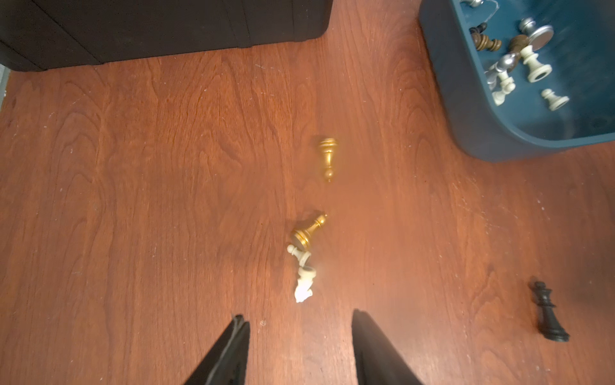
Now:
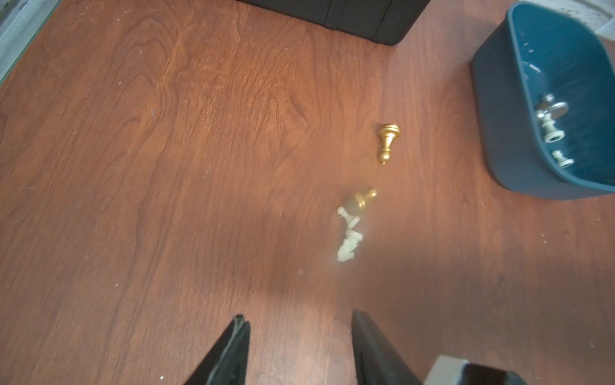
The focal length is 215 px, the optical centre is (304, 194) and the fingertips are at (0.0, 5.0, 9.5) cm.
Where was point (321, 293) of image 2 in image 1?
[286, 338]
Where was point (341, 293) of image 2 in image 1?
[306, 333]
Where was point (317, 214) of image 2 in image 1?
[269, 258]
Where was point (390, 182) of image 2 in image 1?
[341, 198]
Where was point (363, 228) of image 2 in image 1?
[318, 259]
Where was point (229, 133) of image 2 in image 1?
[167, 203]
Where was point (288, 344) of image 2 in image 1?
out of view
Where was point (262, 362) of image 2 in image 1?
out of view
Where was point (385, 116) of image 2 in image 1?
[324, 125]
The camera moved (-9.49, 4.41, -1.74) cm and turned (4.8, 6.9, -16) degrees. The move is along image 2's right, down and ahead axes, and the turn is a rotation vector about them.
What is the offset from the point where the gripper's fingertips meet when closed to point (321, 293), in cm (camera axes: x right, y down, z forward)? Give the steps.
Same point in image 1: (286, 338)
Lens distortion: small
Without the rotation = (286, 338) rotated by (-4.8, -6.9, 16) degrees = (212, 355)
Parallax in x = 212 - 321 = -109 px
Pixels from centre = 212 - 304 = -92 px
Depth = (focal length * move right - pixels from centre * move ahead) / parallax = (215 * (-9.49) - (-92) * (-1.74)) / (-109) = (-2040.35 - 160.08) / (-109) = -2200.43 / (-109) = 20.2 cm
Right of the camera ~ 1.6 cm
Down from the camera ~ 8.7 cm
From the fingertips = (right, down, depth) - fingertips = (1.6, 8.7, 20.2) - (0.0, 5.0, 9.5) = (1.6, 3.7, 10.7) cm
Would the fingertips close on that exact spot? no
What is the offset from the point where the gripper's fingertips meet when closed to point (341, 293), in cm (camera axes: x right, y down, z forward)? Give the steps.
Same point in image 1: (306, 333)
Lens distortion: small
Without the rotation = (306, 333) rotated by (-4.8, -6.9, 16) degrees = (235, 354)
Parallax in x = 235 - 341 = -106 px
Pixels from centre = 235 - 304 = -69 px
Depth = (focal length * move right - pixels from centre * move ahead) / parallax = (215 * (-9.49) - (-69) * (-1.74)) / (-106) = (-2040.35 - 120.06) / (-106) = -2160.41 / (-106) = 20.4 cm
Right of the camera ~ 3.5 cm
Down from the camera ~ 8.8 cm
From the fingertips = (right, down, depth) - fingertips = (3.5, 8.8, 20.4) - (0.0, 5.0, 9.5) = (3.5, 3.8, 10.9) cm
Would the fingertips close on that exact spot? no
